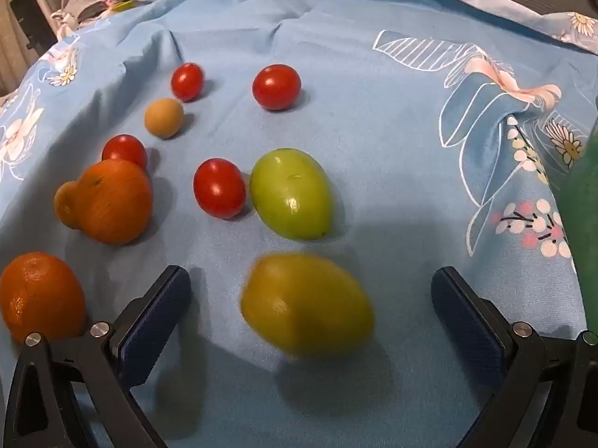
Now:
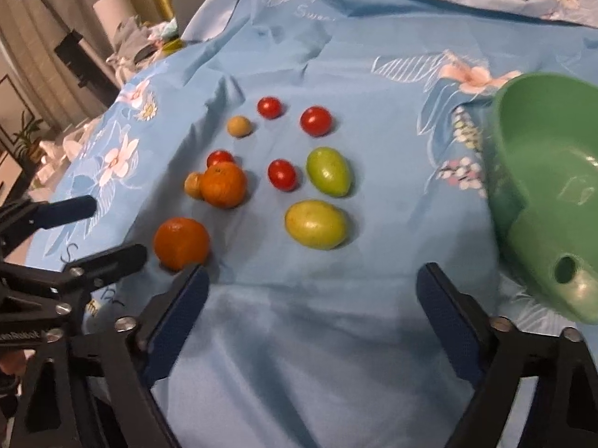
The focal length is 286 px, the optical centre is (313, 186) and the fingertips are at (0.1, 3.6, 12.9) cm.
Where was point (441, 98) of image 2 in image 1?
[476, 100]
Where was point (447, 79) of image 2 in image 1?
[483, 75]
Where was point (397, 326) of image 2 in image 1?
out of view
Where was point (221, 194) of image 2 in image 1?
[102, 224]
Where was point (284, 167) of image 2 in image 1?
[224, 174]
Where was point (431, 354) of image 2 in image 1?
out of view
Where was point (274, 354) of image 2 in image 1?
out of view
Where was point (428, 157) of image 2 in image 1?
[463, 187]
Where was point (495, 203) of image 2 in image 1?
[589, 285]
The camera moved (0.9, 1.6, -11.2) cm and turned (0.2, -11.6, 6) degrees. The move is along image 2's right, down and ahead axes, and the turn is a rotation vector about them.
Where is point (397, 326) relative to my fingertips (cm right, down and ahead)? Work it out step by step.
Match in image 1: out of view, so can't triangulate
Depth by eye ≈ 14.3 cm
Right of the camera ≈ 4.8 cm
Down from the camera ≈ 7.9 cm
From the fingertips = (right, down, depth) - fingertips = (4.8, 7.9, 14.3) - (0.1, 3.6, 12.9) = (4.7, 4.3, 1.4) cm
Between the fingers? no
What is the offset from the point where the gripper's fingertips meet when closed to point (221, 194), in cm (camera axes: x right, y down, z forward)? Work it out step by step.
Match in image 1: (102, 224)
Lens distortion: too large to triangulate
Depth by eye ≈ 22.9 cm
Right of the camera ≈ -7.6 cm
Down from the camera ≈ 0.7 cm
From the fingertips = (right, down, depth) - fingertips = (-7.6, 0.7, 22.9) - (0.1, 3.6, 12.9) = (-7.7, -2.9, 10.0) cm
Between the fingers? no
